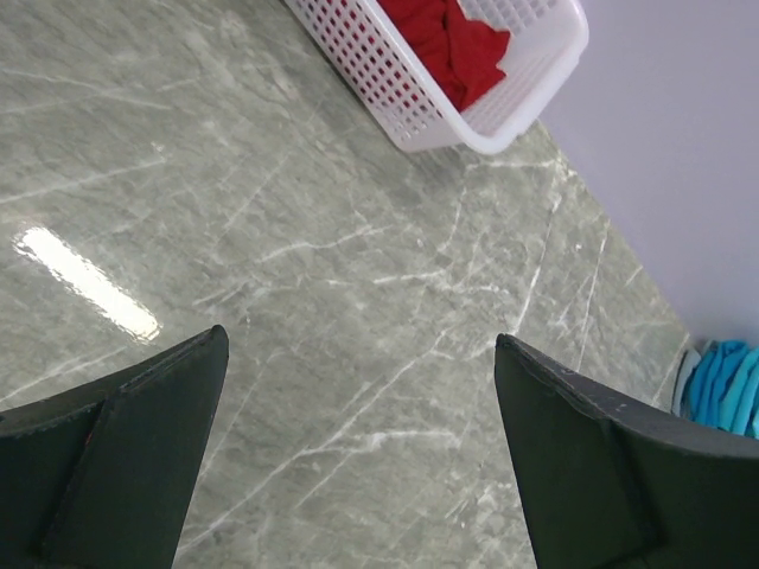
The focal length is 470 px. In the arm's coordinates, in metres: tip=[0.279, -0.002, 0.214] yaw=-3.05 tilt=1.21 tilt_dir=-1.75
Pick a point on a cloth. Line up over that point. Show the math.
Cloth: at (459, 50)
Where the gripper would land: (194, 371)
Offset right in the image ~ 0.200 m
Offset up in the image ~ 0.317 m
Image right, in the arm's axes = (cos(yaw), sin(yaw)) = (cos(-3.05), sin(-3.05)) = (-0.996, -0.091)
Image up, in the arm's axes = (-sin(yaw), cos(yaw)) = (0.091, -0.996)
Move = offset right * image right + offset up * image up = 0.200 * (-0.996, -0.091) + 0.317 * (0.091, -0.996) = (-0.170, -0.334) m
Goal = tip + move = (0.279, -0.002) + (-0.170, -0.334) = (0.109, -0.336) m
Length of the move = sqrt((-0.170)**2 + (-0.334)**2) = 0.375 m
Lined up before moving (within 0.02 m)? 0.375 >= 0.02, so no
